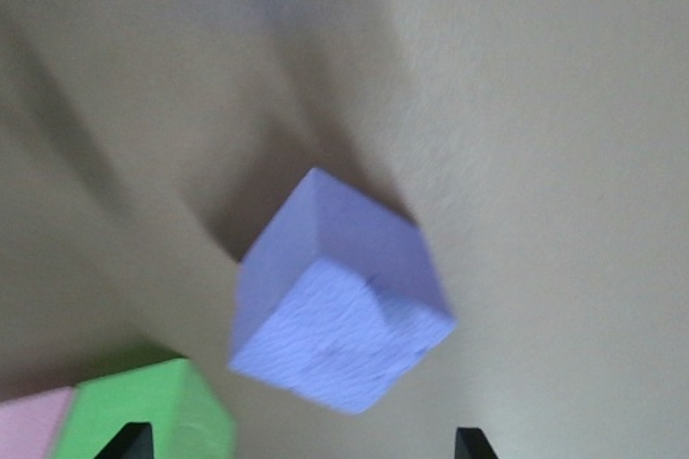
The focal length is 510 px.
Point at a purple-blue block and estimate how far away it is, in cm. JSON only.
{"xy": [343, 306], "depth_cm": 16.7}
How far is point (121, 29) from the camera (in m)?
0.165
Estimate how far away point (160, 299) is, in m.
0.234
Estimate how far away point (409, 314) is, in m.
0.172
